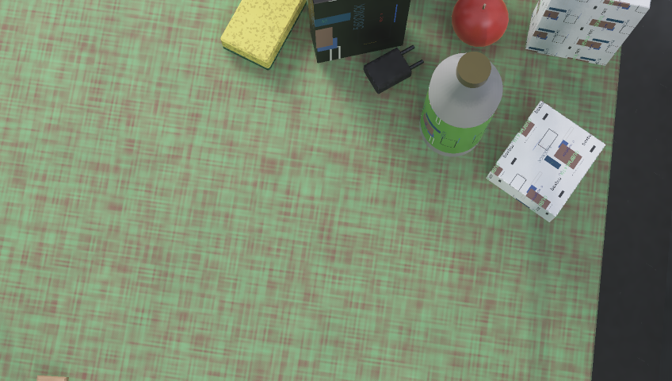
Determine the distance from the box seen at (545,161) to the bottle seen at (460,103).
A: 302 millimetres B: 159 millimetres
B: 159 millimetres

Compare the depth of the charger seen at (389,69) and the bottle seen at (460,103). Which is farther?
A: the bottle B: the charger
B: the charger

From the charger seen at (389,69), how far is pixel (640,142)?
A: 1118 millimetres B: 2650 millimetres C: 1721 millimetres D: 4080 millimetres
A: 1118 millimetres

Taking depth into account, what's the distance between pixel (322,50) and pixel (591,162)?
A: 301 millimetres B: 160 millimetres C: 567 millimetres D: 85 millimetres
A: 301 millimetres

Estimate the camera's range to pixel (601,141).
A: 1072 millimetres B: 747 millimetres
A: 1072 millimetres

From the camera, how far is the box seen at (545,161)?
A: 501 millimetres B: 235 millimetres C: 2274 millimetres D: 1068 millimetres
D: 1068 millimetres

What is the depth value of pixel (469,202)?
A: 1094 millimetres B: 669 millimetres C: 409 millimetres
A: 1094 millimetres

